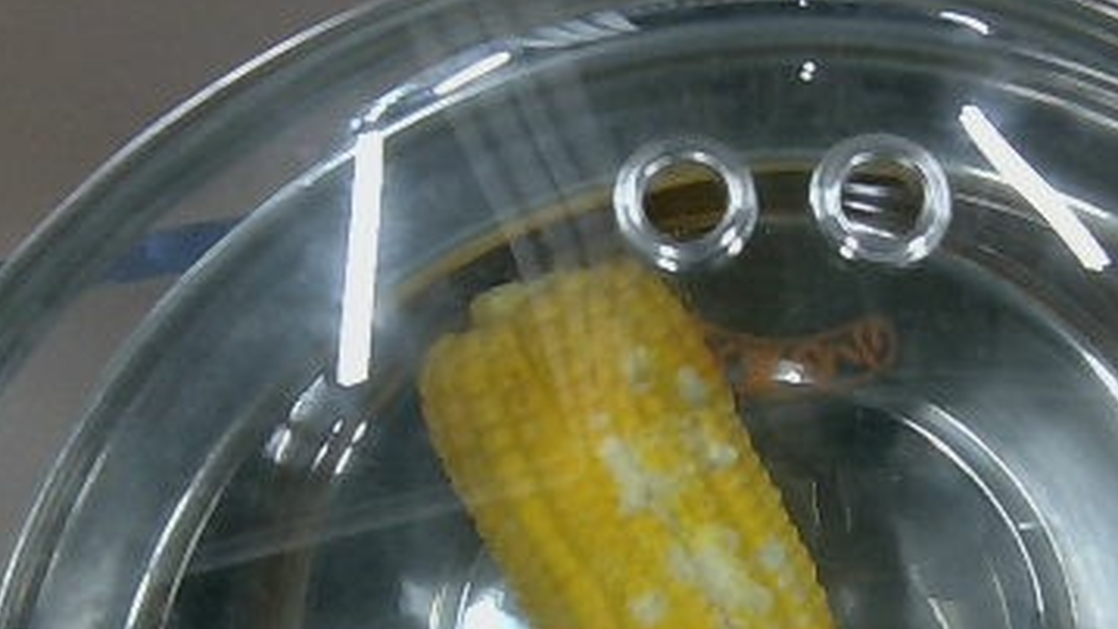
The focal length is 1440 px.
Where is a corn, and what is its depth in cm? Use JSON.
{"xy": [587, 428], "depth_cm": 23.7}
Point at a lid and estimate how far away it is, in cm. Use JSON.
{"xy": [683, 328], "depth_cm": 24.0}
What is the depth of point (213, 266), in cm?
19.1
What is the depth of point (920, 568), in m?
0.281
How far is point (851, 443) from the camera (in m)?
0.278
